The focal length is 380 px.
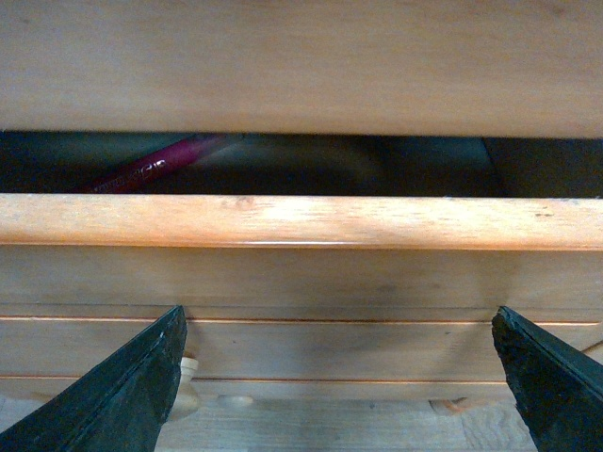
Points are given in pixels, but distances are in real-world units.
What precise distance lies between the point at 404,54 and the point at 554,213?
0.045 meters

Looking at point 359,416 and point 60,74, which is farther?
point 359,416

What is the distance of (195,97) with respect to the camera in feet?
0.271

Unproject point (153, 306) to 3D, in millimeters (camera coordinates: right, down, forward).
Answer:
(-38, 20, 96)

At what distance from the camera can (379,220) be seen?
0.073 metres

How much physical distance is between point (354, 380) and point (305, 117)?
0.348 ft

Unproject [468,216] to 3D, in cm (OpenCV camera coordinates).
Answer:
(3.4, -0.3, 7.5)

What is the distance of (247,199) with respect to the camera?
0.076 m

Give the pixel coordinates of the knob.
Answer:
(187,382)

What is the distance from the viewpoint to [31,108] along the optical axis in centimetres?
8.6

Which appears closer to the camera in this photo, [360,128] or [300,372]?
[360,128]

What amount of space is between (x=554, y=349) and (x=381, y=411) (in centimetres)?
39.8

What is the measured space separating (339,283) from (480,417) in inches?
17.56

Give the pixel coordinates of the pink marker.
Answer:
[154, 166]

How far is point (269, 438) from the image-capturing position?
16.27 inches

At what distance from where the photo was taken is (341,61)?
0.246ft

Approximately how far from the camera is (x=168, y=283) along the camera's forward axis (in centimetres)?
8.7

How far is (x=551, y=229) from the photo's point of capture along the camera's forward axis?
0.246ft

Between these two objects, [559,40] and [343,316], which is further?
[343,316]
